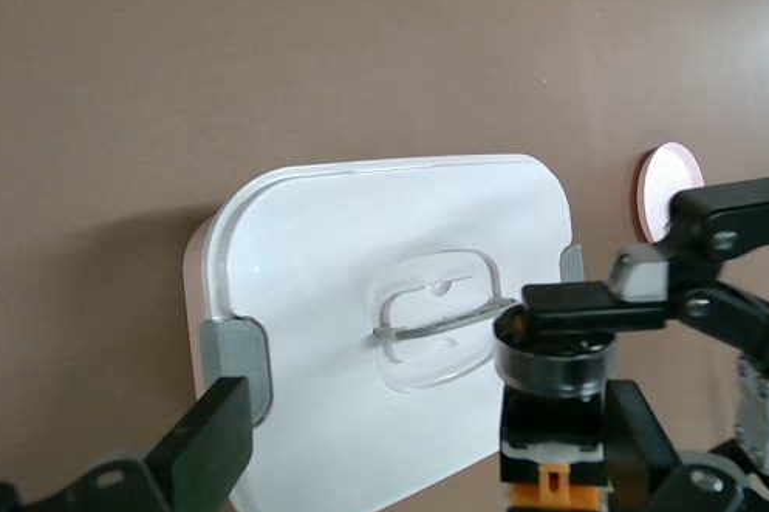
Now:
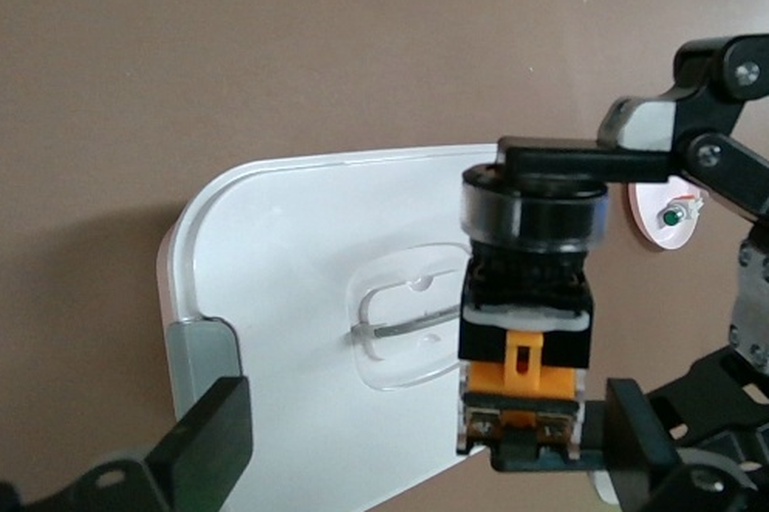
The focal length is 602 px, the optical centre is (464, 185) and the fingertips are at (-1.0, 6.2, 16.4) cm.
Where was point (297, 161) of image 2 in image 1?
[324, 168]
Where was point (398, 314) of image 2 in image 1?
[418, 318]
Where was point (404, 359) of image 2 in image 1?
[423, 362]
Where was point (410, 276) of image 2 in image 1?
[430, 281]
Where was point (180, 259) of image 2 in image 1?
[214, 260]
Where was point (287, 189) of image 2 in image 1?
[314, 195]
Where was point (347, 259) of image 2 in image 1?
[369, 263]
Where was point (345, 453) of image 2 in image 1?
[367, 452]
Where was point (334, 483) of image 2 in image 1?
[357, 480]
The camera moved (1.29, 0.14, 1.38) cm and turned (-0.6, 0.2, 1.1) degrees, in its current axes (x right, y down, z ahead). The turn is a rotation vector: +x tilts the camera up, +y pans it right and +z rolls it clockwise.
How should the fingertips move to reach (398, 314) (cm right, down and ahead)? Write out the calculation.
Same point in image 1: (418, 318)
Lens distortion: small
Without the rotation = (418, 318) rotated by (0.6, -0.2, -1.1) degrees = (418, 312)
Disparity in x = 418 − 398 = 20 px
Pixels from centre = 418 − 464 = -46 px
Depth = (focal length × move right − pixels from centre × move ahead) / disparity = (602 × 1.29 − (-46) × 1.38) / 20 = (776.58 − (-63.48)) / 20 = 840.06 / 20 = 42.0 cm
Right of the camera = (x − centre x) × depth / focal length = (398 − 464) × 42.0 / 602 = -4.6 cm
Down from the camera = (y − centre y) × depth / focal length = (314 − 185) × 42.0 / 602 = 9.0 cm
Offset = (right, down, depth) − fingertips = (-4.6, 9.0, 42.0) − (-1.0, 6.2, 16.4) = (-3.6, 2.8, 25.6) cm
Between the fingers? no
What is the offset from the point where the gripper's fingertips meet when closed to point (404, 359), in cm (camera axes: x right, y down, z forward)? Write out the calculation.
Same point in image 1: (423, 362)
Lens distortion: small
Without the rotation = (423, 362) rotated by (0.6, -0.2, -1.1) degrees = (424, 356)
Disparity in x = 424 − 404 = 20 px
Pixels from centre = 424 − 464 = -40 px
Depth = (focal length × move right − pixels from centre × move ahead) / disparity = (602 × 1.29 − (-40) × 1.38) / 20 = (776.58 − (-55.2)) / 20 = 831.78 / 20 = 41.6 cm
Right of the camera = (x − centre x) × depth / focal length = (404 − 464) × 41.6 / 602 = -4.1 cm
Down from the camera = (y − centre y) × depth / focal length = (359 − 185) × 41.6 / 602 = 12.0 cm
Offset = (right, down, depth) − fingertips = (-4.1, 12.0, 41.6) − (-1.0, 6.2, 16.4) = (-3.1, 5.8, 25.2) cm
Between the fingers? no
